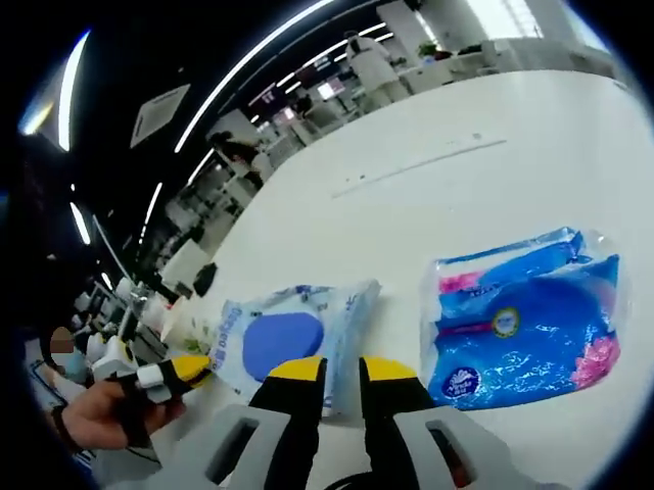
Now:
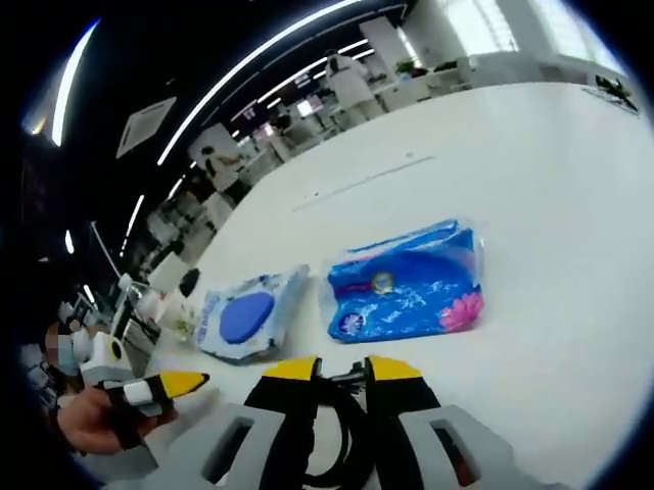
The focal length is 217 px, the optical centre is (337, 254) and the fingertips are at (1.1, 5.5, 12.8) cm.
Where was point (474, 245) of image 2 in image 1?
[619, 276]
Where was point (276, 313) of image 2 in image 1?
[335, 354]
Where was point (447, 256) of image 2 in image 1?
[584, 289]
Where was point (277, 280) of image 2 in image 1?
[325, 296]
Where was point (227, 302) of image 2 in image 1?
[252, 318]
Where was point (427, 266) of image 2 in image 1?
[562, 301]
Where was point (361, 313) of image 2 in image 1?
[475, 369]
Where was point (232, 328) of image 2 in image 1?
[261, 360]
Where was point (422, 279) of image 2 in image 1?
[554, 318]
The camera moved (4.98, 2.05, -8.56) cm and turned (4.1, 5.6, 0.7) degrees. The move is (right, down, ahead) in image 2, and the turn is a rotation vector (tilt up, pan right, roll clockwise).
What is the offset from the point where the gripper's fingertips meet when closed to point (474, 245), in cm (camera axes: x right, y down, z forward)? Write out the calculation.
Match in image 1: (619, 276)
Lens distortion: too large to triangulate
Estimated depth ≈ 13.6 cm
Right of the camera ≈ 10.1 cm
Down from the camera ≈ -0.7 cm
Offset = (right, down, depth) - fingertips = (10.1, -0.7, 13.6) - (1.1, 5.5, 12.8) = (9.0, -6.2, 0.8) cm
Between the fingers? no
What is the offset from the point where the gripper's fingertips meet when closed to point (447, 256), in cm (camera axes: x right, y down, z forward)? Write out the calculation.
Match in image 1: (584, 289)
Lens distortion: too large to triangulate
Estimated depth ≈ 15.6 cm
Right of the camera ≈ 8.7 cm
Down from the camera ≈ 0.2 cm
Offset = (right, down, depth) - fingertips = (8.7, 0.2, 15.6) - (1.1, 5.5, 12.8) = (7.6, -5.3, 2.8) cm
Between the fingers? no
